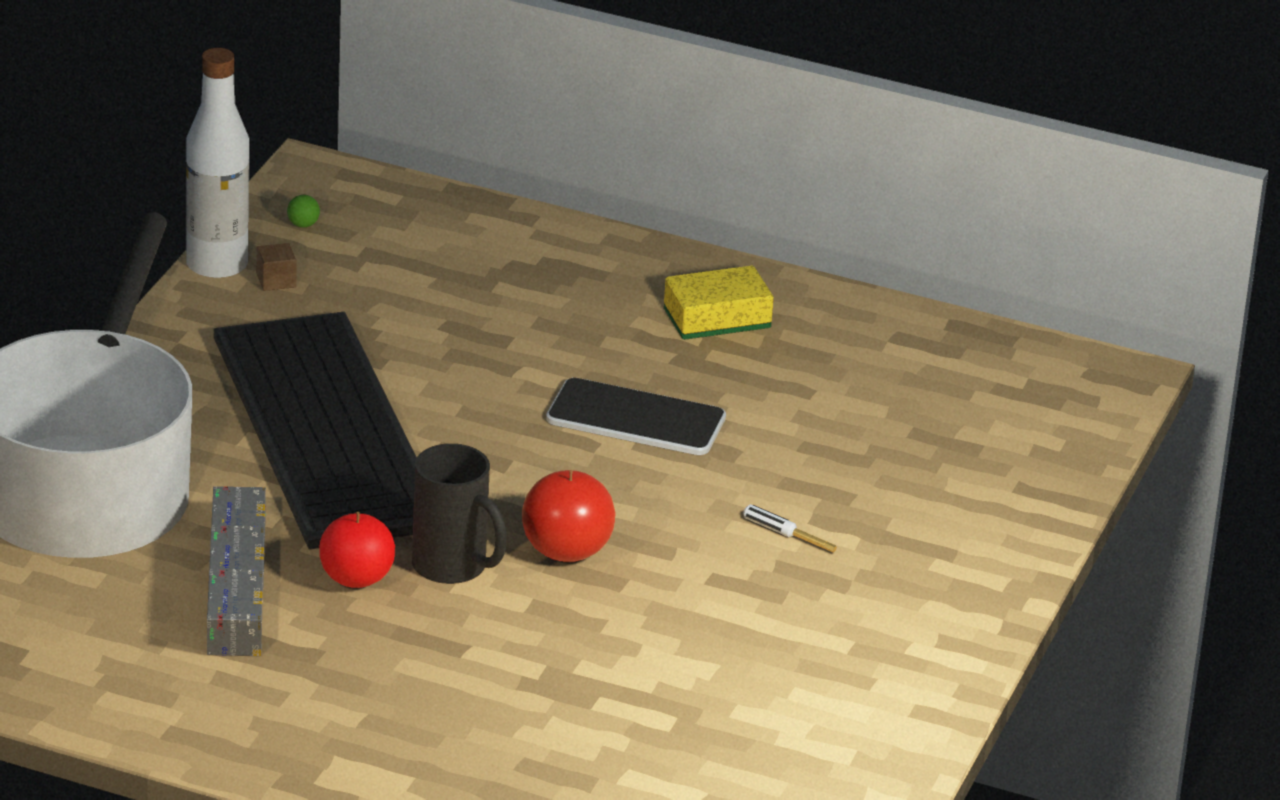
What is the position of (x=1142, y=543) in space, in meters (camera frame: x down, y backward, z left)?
(0.148, -5.154, -0.517)

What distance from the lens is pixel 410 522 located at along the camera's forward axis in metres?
4.522

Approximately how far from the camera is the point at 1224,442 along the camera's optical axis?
505.4 centimetres

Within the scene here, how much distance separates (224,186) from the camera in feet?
15.803

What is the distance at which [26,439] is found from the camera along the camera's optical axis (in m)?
4.610

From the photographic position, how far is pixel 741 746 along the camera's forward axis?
4.295 metres

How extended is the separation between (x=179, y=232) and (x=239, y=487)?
1765 mm

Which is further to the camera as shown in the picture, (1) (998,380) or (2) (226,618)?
(1) (998,380)

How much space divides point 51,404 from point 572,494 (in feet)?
1.664

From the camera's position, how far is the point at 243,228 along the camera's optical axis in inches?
191.34

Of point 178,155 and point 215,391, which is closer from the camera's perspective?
point 215,391

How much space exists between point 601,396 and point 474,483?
1.081ft

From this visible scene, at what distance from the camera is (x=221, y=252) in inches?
191.25

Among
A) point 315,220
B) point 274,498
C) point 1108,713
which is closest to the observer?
point 274,498

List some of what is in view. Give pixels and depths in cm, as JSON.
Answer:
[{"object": "ball", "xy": [303, 211], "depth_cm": 493.6}, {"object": "mug", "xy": [454, 515], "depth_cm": 442.9}]

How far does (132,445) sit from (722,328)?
26.59 inches

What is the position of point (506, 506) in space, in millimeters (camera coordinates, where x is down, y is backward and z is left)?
(97, -4575, 122)

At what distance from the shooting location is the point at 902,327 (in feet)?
15.950
